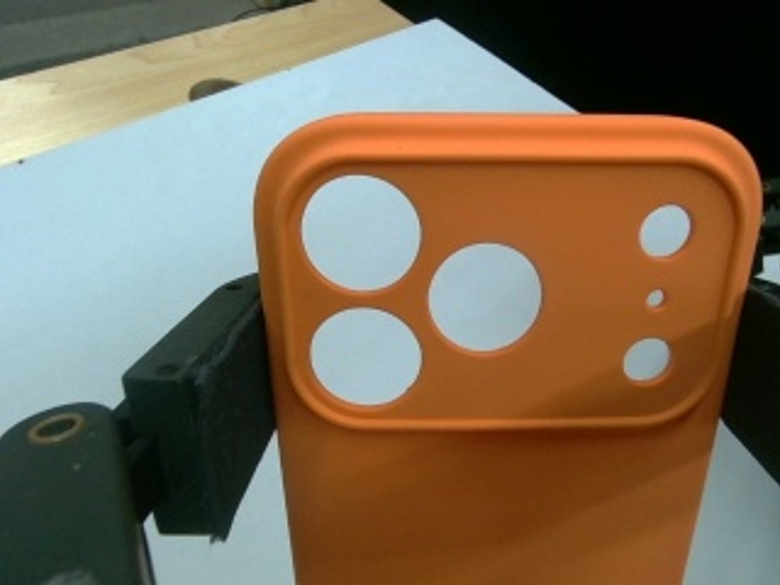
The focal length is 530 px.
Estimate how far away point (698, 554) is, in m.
0.269
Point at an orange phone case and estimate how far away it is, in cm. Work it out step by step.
Location: (515, 476)
Opposite edges: (269, 348), (732, 348)
Apparent span = 732 − 269 = 463 px
Physical span ≈ 6.9 cm
Distance from the camera = focal length × physical span ÷ apparent span = 530 × 6.9 ÷ 463 = 7.9 cm
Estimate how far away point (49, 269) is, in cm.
26.8
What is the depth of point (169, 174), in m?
0.327
